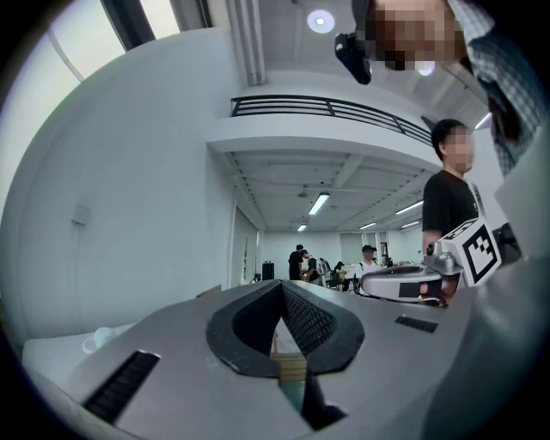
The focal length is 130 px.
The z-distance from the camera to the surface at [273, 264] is 5.261 m.
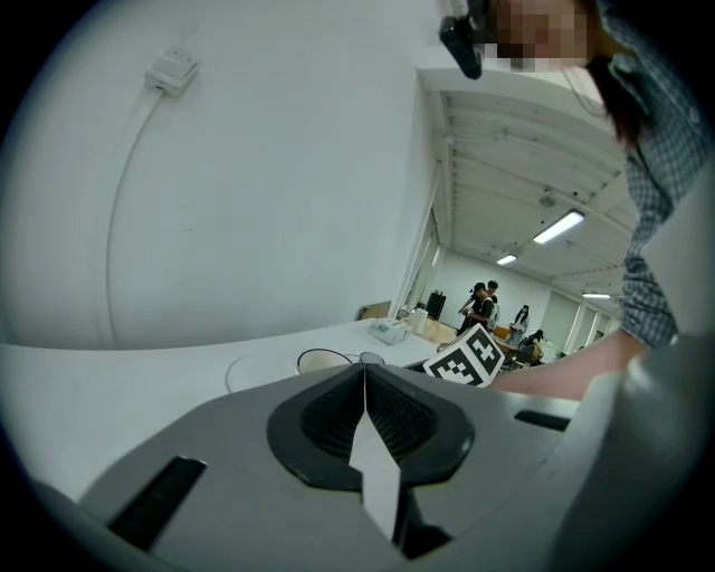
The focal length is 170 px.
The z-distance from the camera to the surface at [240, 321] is 0.412 m.
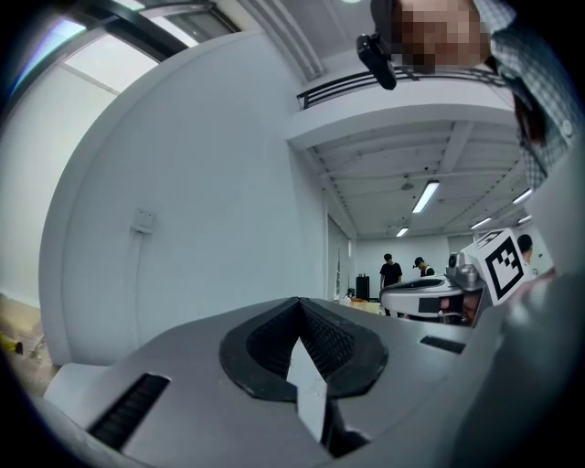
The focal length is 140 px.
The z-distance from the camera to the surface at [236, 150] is 0.727 m.
